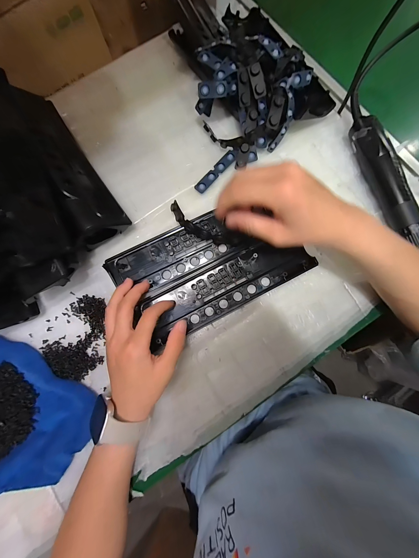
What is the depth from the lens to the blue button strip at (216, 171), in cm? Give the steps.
Opposite edges: (196, 191), (236, 151)
True span across the view ≈ 8.6 cm
Span in the image = √((236 - 196)² + (191 - 151)²) = 57 px
Focal length ≈ 220 px
Distance from the camera = focal length × true span / span in the image = 220 × 8.6 / 57 = 33.2 cm
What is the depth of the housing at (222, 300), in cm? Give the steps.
Opposite edges: (150, 347), (314, 257)
True span across the view ≈ 25.4 cm
Span in the image = √((314 - 150)² + (347 - 257)²) = 187 px
Distance from the camera = focal length × true span / span in the image = 220 × 25.4 / 187 = 29.9 cm
